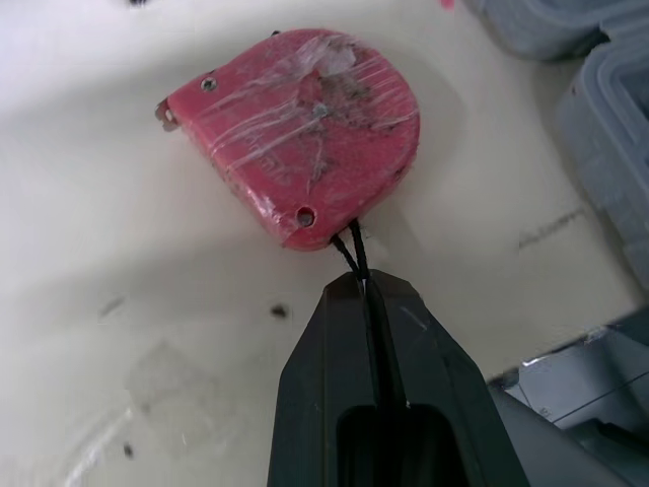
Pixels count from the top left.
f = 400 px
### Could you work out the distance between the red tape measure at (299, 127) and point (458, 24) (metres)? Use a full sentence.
From the red tape measure at (299, 127) to point (458, 24) it is 0.08 m.

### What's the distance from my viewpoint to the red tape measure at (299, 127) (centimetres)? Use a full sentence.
The distance from the camera to the red tape measure at (299, 127) is 10 cm.

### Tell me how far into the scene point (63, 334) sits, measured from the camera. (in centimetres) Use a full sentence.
The estimated depth of point (63, 334) from the camera is 11 cm.

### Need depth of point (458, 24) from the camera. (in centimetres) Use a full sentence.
Seen from the camera, point (458, 24) lies at a depth of 14 cm.

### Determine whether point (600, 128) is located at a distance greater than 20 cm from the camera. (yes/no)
no

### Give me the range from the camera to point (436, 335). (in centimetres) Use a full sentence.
In this image, the depth of point (436, 335) is roughly 7 cm.

